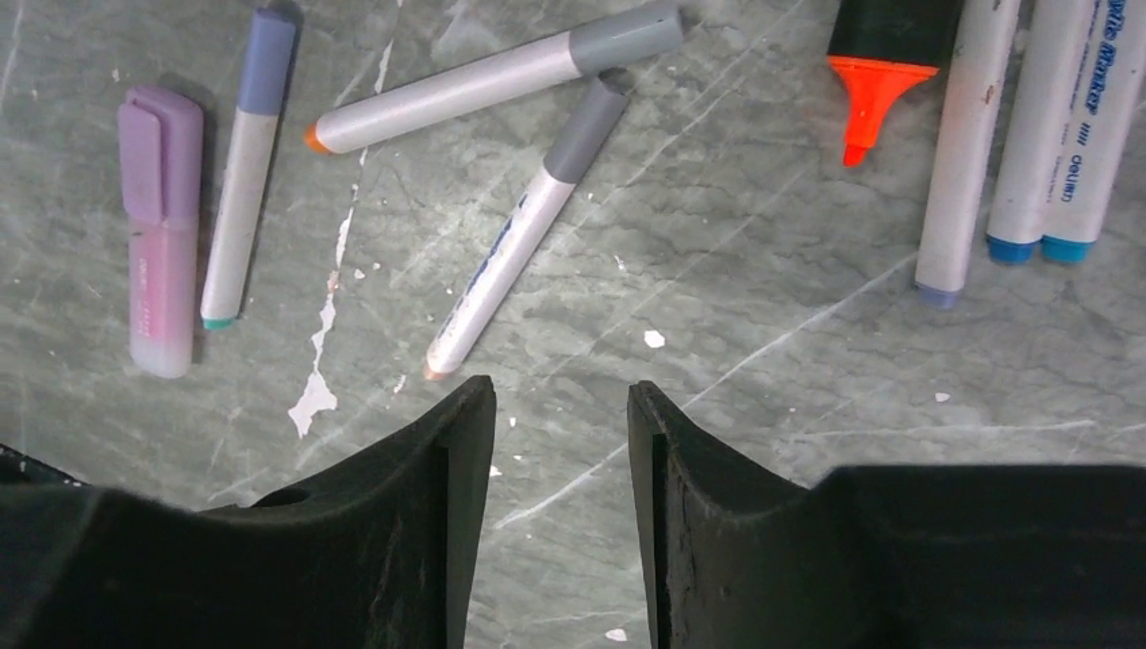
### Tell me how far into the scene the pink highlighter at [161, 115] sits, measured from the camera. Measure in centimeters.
19 cm.

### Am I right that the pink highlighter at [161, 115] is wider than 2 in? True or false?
False.

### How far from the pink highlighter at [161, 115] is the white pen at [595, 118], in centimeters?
14 cm.

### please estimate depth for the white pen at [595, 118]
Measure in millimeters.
173 mm.

